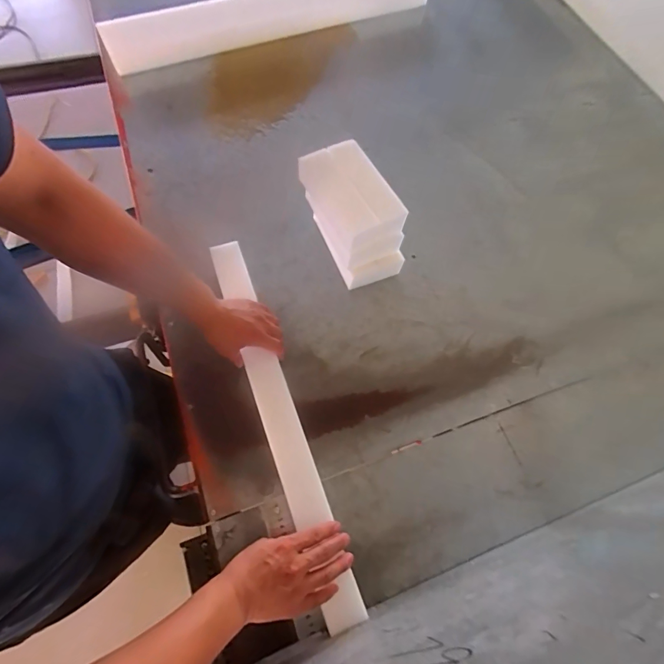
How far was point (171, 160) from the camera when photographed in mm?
840

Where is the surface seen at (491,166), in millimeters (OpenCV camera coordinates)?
(377, -391, 926)

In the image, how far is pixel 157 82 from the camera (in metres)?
0.91

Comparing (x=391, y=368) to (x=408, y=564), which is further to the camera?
(x=391, y=368)

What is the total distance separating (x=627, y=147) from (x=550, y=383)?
73.4 cm

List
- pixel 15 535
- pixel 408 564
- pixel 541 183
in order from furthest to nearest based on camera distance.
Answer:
pixel 541 183 > pixel 408 564 > pixel 15 535

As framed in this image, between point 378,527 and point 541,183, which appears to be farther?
point 541,183

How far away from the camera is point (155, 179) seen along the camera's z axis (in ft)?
2.67

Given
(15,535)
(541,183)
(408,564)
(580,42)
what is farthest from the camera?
(580,42)

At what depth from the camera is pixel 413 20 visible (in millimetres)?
1128

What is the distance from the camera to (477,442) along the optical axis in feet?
2.17

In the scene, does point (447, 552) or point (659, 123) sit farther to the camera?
point (659, 123)

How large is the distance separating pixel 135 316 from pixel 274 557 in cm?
46.8

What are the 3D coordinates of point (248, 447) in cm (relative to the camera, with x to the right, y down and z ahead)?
(-13.5, 18.5, 62.9)

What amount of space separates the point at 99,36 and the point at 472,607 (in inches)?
50.25

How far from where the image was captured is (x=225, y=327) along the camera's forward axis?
0.58m

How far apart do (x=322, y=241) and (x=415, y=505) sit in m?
0.50

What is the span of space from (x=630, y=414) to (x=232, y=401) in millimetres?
687

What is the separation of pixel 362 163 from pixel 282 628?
711mm

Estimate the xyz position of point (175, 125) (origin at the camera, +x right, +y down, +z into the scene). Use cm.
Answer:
(-35.2, -46.3, 87.8)

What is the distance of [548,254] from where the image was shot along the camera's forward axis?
0.95m

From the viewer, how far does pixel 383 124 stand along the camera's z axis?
0.96 m

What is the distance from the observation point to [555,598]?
37.6cm
